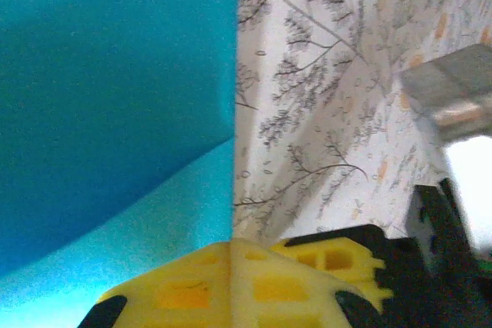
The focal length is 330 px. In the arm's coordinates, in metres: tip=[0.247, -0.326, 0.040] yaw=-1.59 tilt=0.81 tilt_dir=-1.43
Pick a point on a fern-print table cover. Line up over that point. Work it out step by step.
Fern-print table cover: at (342, 10)
Spot straight below the gripper: (186, 228)
Error right in the picture ≈ 0.093 m
Error up in the picture ≈ 0.067 m
Picture right, in the arm's axes = (cos(yaw), sin(yaw)) = (cos(-1.59), sin(-1.59)) = (-0.019, -1.000)
Picture up, in the arm's axes = (-sin(yaw), cos(yaw)) = (1.000, -0.019)
Move = error right × picture right + error up × picture up = 0.093 × (-0.019, -1.000) + 0.067 × (1.000, -0.019) = (0.065, -0.094) m
Goal = tip + move = (0.247, -0.326) + (0.065, -0.094) = (0.312, -0.420) m
Distance to move = √(0.065² + (-0.094)²) = 0.114 m
Lined up to begin with (within 0.02 m)? 0.114 ≥ 0.02, so no
